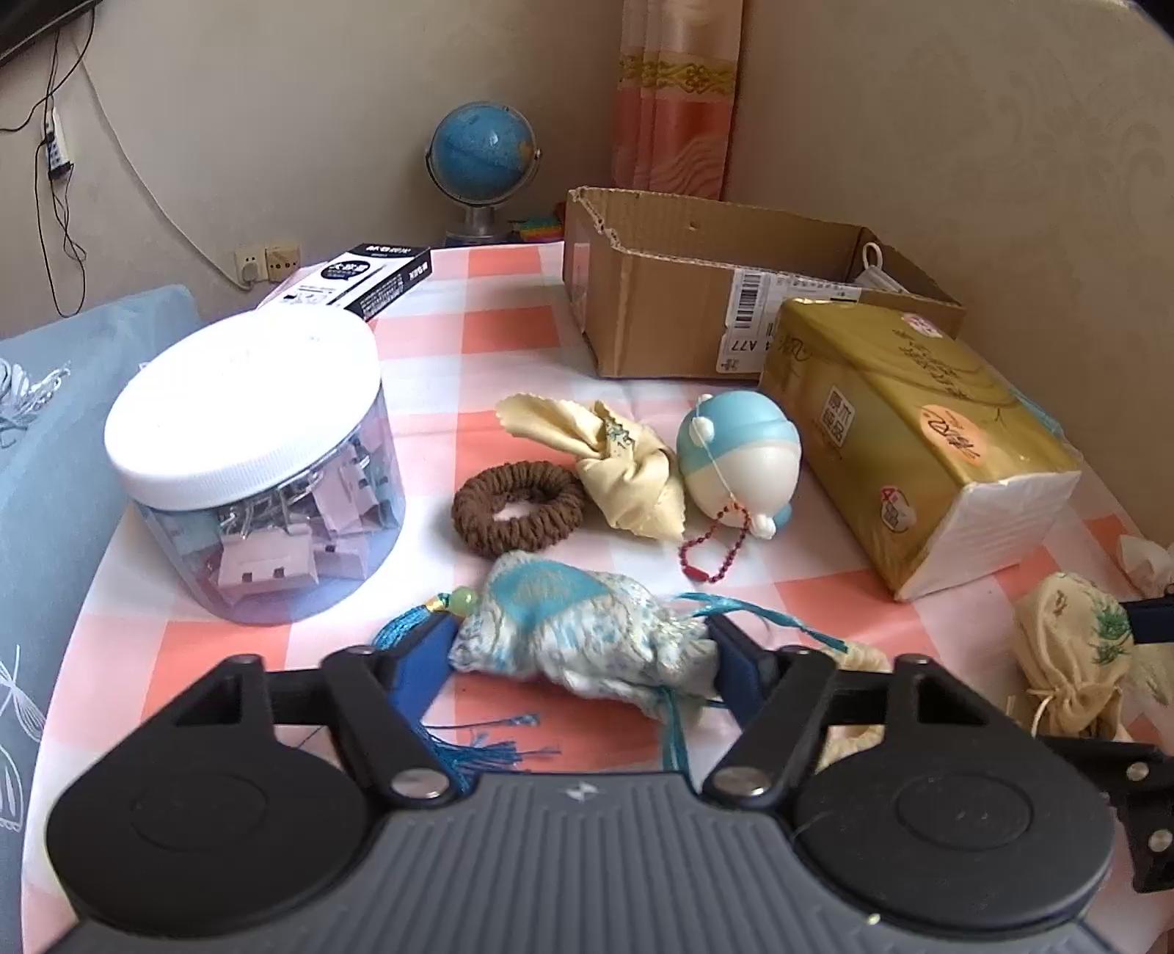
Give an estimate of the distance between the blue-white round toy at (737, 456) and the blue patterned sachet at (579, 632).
85 millimetres.
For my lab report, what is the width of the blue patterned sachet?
33 millimetres.
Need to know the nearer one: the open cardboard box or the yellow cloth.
The yellow cloth.
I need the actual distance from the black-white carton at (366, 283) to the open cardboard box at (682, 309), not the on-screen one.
207 millimetres.
